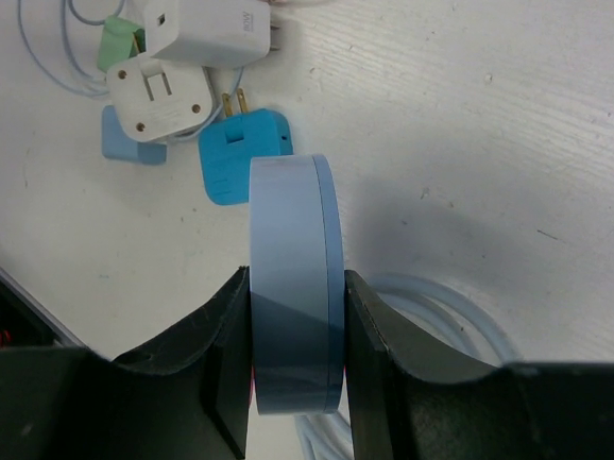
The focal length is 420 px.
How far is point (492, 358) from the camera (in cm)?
22.3
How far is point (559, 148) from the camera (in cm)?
19.6
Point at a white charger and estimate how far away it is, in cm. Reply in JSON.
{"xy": [197, 23], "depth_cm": 21.4}
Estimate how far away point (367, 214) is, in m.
0.247
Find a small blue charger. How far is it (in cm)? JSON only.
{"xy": [244, 137], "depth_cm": 26.4}
